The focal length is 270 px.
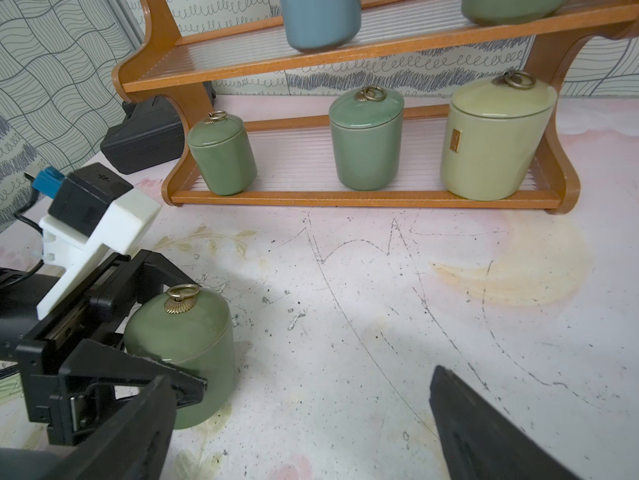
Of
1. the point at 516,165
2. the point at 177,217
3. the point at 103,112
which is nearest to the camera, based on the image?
the point at 516,165

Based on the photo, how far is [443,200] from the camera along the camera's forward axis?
0.30m

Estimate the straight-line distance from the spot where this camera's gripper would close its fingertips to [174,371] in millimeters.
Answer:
117

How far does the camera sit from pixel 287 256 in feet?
1.05

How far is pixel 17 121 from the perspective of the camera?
467mm

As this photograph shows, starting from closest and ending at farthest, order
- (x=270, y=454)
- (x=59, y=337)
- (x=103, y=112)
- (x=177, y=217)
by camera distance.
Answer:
(x=59, y=337)
(x=270, y=454)
(x=177, y=217)
(x=103, y=112)

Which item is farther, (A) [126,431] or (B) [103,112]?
(B) [103,112]

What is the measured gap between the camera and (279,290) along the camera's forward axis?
29.4 cm

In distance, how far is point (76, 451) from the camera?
0.203 ft

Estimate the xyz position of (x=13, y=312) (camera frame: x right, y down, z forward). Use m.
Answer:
(-0.199, 0.044, 0.160)

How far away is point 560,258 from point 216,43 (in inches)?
17.98

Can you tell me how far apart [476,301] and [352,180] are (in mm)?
174

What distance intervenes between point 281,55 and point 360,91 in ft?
0.29

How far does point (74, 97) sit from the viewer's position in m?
0.54

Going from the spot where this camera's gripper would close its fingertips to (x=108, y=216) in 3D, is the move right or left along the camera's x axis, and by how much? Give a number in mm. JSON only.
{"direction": "left", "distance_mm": 114}

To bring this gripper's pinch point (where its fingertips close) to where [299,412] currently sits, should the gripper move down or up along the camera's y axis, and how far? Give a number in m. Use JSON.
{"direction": "down", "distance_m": 0.084}

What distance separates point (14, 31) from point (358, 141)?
0.67 metres

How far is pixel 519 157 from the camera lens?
25.6 centimetres

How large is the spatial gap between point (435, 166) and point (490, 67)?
22.8 centimetres

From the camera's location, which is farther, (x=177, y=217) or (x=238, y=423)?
(x=177, y=217)

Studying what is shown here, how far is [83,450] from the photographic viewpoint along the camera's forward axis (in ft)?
0.20

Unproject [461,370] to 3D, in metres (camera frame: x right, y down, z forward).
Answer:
(0.113, 0.097, 0.228)

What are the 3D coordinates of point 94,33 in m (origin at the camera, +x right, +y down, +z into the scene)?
(-0.503, -0.430, 0.554)

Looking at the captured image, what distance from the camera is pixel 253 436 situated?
220 millimetres

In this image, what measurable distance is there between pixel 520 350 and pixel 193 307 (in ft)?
0.85

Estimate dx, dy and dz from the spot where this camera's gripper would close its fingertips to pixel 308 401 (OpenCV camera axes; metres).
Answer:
(-0.004, 0.078, 0.133)

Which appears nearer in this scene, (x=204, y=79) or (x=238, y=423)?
(x=238, y=423)
